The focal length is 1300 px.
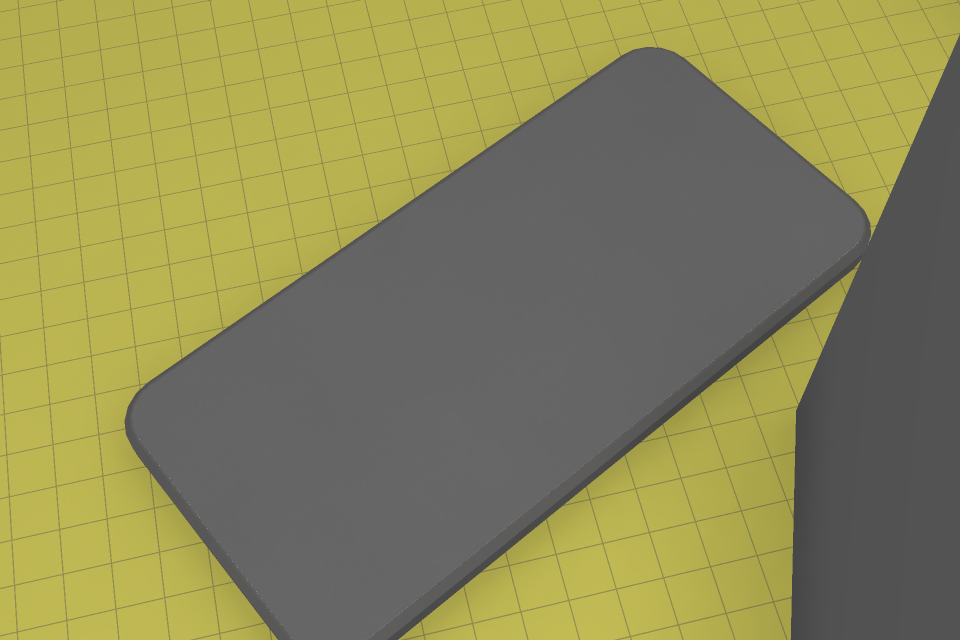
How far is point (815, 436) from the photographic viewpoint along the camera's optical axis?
0.825ft

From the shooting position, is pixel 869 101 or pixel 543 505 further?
pixel 869 101

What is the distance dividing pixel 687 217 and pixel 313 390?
9.2 centimetres

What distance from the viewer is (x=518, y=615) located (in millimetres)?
258

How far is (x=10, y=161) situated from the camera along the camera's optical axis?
31.6cm

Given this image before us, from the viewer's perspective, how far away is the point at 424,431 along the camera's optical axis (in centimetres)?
26.9

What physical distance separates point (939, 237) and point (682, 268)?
114 mm

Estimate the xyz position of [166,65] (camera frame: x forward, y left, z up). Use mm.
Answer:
(330, 79, 64)

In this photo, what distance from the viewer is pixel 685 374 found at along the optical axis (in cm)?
27.4

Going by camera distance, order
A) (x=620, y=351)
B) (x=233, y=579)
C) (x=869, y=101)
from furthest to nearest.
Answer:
(x=869, y=101) → (x=620, y=351) → (x=233, y=579)

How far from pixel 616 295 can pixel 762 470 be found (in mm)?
49

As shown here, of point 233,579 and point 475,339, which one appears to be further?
point 475,339

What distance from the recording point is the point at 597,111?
30.8 centimetres

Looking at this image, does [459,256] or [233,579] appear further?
[459,256]

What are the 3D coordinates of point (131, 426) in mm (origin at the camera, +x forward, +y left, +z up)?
(271, 73, -22)

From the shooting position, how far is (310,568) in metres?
0.255

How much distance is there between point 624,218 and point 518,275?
2.8 centimetres

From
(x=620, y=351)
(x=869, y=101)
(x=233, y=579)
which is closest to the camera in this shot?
(x=233, y=579)

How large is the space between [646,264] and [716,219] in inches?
0.79

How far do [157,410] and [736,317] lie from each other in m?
0.125

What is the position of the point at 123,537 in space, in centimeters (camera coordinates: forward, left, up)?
(26.8, 7.3, -4.5)

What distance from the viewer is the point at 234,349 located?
280 mm

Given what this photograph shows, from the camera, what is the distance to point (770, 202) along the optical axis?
0.295 m
